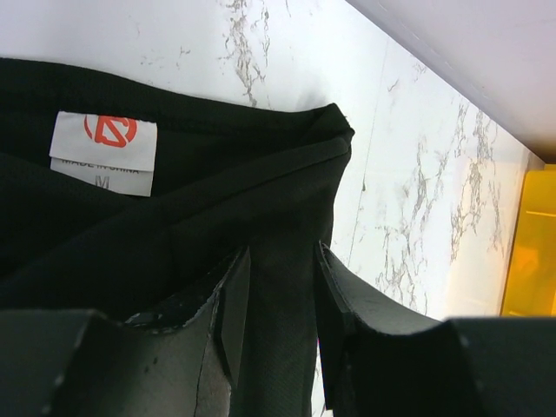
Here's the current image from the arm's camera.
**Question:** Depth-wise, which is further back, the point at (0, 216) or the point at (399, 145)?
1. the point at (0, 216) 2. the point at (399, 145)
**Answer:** 2.

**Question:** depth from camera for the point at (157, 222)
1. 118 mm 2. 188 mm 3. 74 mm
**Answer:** 1.

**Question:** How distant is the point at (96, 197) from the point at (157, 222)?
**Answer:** 21 mm

